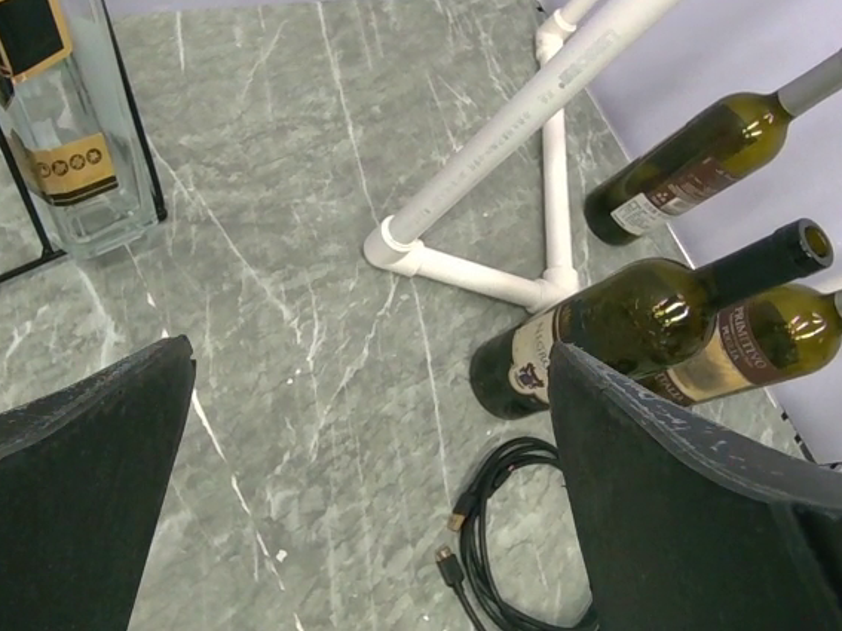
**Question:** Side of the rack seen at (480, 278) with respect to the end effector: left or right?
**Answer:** right

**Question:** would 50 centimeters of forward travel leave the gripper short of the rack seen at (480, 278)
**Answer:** no

